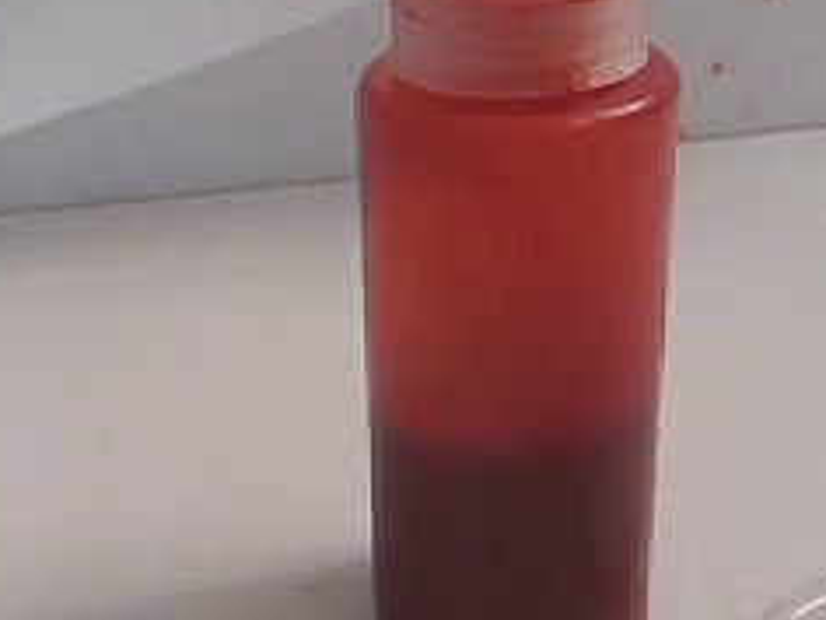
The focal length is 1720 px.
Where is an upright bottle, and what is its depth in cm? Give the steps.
Pixel: (516, 397)
Edge pixels: (361, 227), (669, 244)
Size in pixels = √((669 - 361)² + (244 - 227)²) = 308 px
True size ≈ 6.5 cm
Distance from the camera = focal length × true size / size in pixels = 1720 × 6.5 / 308 = 36.3 cm
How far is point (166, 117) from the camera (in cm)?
65.7
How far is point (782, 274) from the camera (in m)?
0.59
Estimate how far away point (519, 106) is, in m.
0.34
